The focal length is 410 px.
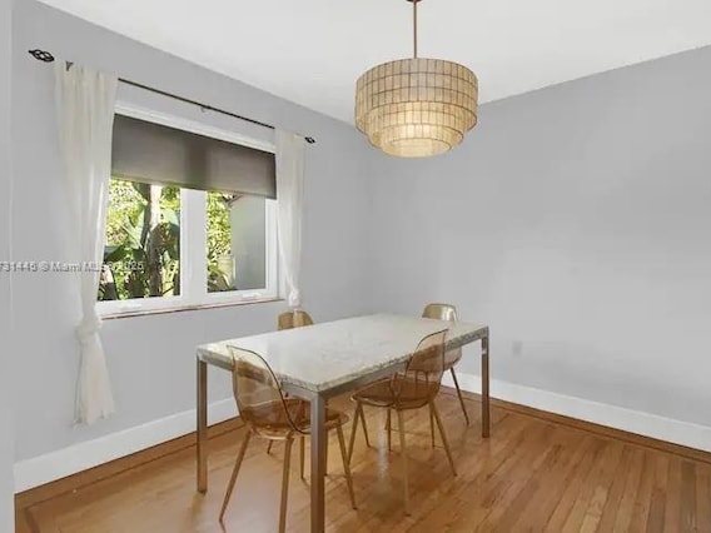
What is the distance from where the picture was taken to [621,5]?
6.93ft

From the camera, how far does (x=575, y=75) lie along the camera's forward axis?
293 cm

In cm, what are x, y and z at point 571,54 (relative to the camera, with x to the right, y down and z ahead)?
(143, -141, 264)

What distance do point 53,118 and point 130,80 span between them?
1.65 feet

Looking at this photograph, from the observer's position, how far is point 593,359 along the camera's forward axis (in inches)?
115

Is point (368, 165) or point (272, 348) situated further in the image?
point (368, 165)

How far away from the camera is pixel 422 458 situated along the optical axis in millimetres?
2447

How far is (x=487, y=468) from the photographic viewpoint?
233 centimetres

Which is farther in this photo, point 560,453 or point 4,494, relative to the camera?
point 560,453

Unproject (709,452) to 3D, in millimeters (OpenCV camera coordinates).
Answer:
(2205, 1158, 2444)

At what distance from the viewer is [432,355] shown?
2082 mm

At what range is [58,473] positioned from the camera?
2266 millimetres

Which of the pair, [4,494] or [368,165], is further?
[368,165]

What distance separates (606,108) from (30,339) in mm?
3871

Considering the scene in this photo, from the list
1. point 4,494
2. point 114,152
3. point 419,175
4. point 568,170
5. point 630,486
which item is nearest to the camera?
point 4,494

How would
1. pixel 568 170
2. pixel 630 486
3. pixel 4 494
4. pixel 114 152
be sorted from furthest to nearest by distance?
1. pixel 568 170
2. pixel 114 152
3. pixel 630 486
4. pixel 4 494

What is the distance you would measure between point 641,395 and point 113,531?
3175 millimetres

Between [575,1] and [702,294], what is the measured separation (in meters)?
1.93

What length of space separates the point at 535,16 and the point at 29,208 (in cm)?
291

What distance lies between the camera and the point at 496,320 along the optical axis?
3409mm

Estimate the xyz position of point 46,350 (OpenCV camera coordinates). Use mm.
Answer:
(-1651, 453, 2261)

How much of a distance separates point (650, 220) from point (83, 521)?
364cm

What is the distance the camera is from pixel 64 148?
2279 mm
